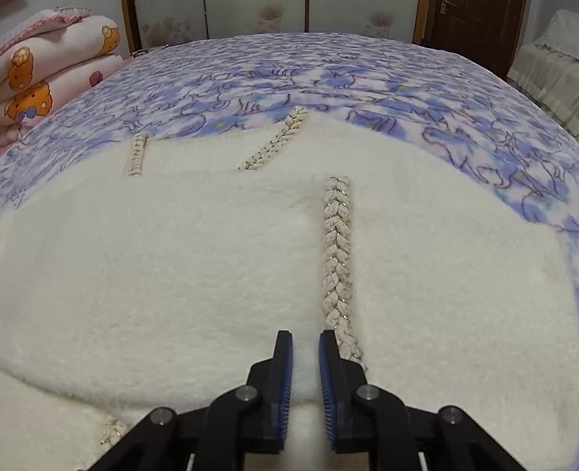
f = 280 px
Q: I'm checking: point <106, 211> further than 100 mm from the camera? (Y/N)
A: Y
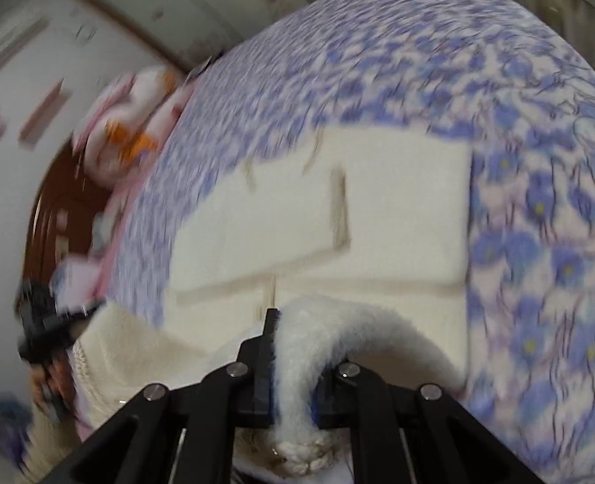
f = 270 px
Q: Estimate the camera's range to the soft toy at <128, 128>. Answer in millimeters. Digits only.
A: 1016
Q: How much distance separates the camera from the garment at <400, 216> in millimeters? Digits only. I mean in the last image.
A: 315
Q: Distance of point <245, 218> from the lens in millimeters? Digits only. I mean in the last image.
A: 488
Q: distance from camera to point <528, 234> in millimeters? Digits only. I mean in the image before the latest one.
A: 158
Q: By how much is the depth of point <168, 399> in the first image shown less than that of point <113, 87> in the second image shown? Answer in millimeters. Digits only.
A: 844
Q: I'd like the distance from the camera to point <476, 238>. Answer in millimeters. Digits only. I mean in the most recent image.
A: 255
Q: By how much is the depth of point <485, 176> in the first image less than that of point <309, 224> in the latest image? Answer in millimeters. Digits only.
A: 172
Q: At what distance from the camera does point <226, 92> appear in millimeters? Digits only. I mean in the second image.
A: 964
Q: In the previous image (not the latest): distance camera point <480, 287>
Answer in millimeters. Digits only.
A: 134
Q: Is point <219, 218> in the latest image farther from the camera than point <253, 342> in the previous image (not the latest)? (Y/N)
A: Y
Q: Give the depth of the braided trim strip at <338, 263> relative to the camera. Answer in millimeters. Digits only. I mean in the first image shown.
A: 145
